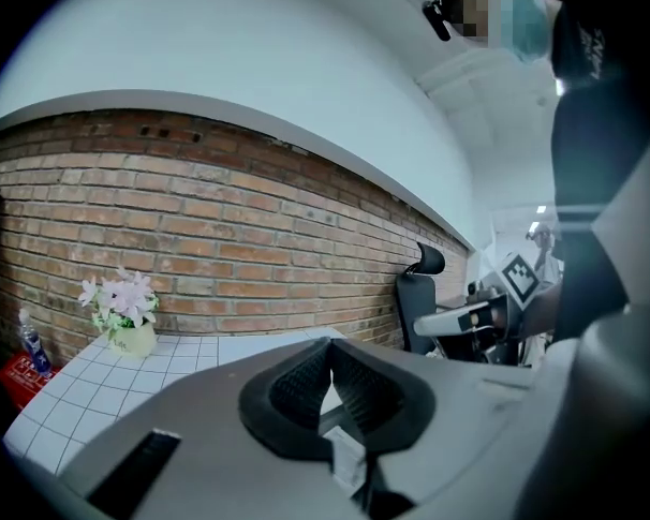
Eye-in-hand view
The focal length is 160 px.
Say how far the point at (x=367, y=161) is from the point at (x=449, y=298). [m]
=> It comes to 1.738 m.
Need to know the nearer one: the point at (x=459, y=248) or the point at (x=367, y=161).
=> Should be the point at (x=367, y=161).
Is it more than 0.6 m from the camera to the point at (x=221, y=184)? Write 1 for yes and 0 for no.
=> 0
